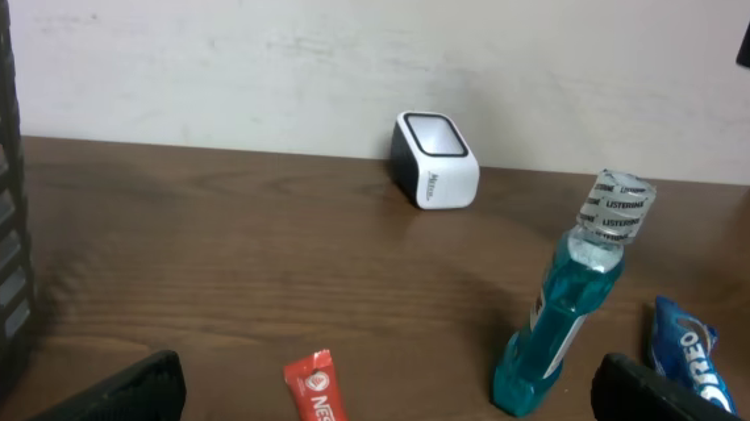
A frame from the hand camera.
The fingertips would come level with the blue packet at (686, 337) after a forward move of 8 in.
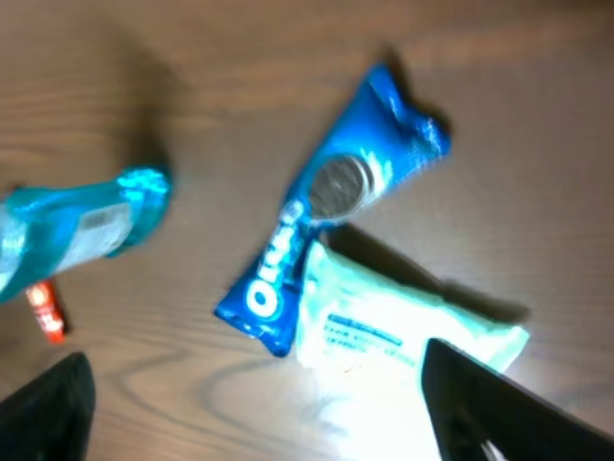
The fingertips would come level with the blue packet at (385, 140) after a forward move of 6 in.
